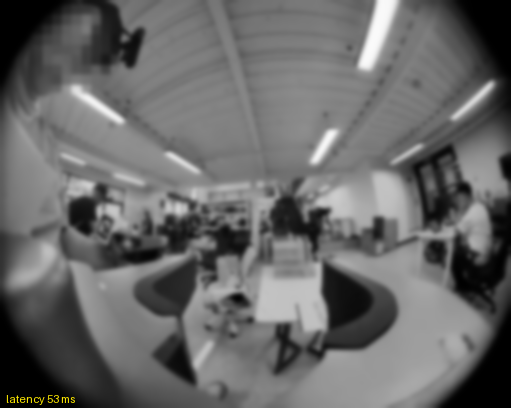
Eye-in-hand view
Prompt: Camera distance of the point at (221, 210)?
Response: 13.0 feet

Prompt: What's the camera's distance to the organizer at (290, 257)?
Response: 2.7 feet

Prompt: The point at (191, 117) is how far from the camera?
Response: 5.4 feet

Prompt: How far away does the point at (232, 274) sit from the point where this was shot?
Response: 4.2 feet

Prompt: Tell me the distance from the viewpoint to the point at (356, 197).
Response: 11.7 feet

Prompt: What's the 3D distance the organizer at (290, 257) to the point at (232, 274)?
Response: 2.7 feet

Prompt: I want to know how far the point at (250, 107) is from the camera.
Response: 4.6 feet

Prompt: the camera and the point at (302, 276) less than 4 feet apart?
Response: yes

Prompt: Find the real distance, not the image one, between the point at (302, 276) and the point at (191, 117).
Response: 8.5 feet

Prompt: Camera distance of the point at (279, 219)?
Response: 9.8 feet

